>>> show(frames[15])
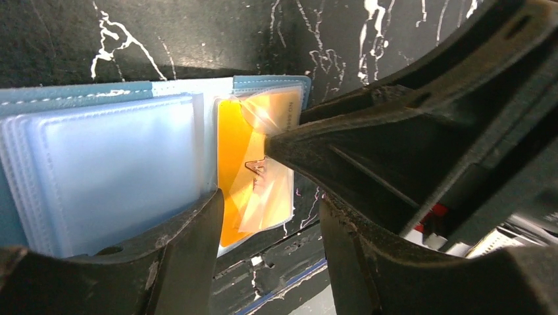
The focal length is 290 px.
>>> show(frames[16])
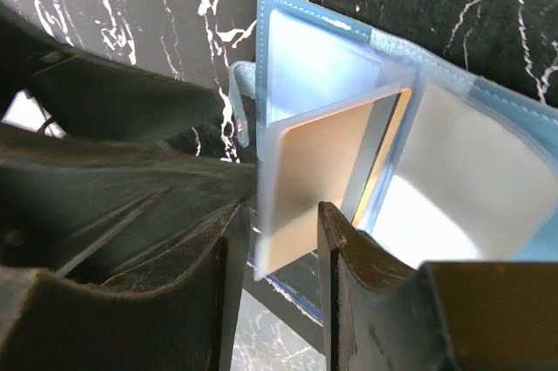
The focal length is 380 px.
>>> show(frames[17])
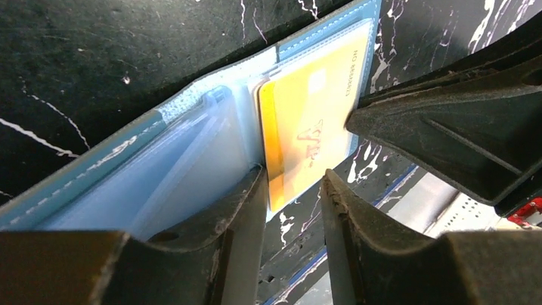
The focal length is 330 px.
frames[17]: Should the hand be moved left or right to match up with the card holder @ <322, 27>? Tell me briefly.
My answer: right.

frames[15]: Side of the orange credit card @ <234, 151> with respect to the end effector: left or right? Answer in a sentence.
That's left.

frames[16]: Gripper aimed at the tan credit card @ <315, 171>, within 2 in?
Yes.

